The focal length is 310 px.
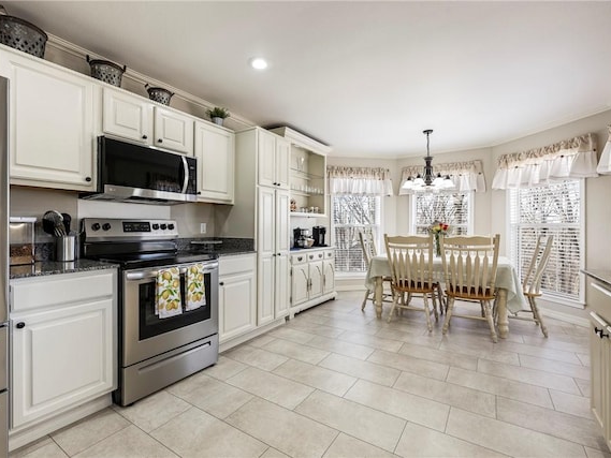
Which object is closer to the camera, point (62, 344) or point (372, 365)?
point (62, 344)

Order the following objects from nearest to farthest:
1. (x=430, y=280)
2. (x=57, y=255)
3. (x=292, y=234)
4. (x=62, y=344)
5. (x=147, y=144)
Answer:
(x=62, y=344)
(x=57, y=255)
(x=147, y=144)
(x=430, y=280)
(x=292, y=234)

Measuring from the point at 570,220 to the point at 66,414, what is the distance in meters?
5.39

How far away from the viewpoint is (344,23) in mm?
2042

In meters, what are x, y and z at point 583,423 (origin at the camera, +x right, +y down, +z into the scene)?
(1.67, 1.17, 1.90)

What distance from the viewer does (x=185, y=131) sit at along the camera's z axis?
279 cm

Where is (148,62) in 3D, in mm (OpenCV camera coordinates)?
(-1307, -1382, 2507)

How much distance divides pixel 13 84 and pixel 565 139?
17.8 feet

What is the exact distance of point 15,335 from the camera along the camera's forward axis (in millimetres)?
1526

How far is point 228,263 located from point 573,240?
4.23m

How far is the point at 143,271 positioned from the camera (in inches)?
80.5

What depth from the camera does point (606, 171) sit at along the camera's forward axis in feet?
10.6

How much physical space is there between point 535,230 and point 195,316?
181 inches

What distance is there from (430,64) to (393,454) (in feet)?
9.08

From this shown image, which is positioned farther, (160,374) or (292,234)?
(292,234)

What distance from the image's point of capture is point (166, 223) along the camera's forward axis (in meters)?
2.88

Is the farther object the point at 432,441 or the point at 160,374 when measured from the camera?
the point at 160,374

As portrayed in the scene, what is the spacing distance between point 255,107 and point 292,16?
158cm

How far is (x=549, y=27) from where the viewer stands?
210cm

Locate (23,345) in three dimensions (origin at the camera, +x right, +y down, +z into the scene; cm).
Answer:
(-148, 61, 155)

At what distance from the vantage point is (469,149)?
520 centimetres

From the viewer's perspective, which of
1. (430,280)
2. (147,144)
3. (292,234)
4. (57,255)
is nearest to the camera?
(57,255)

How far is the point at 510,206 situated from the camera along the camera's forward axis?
4.74 meters
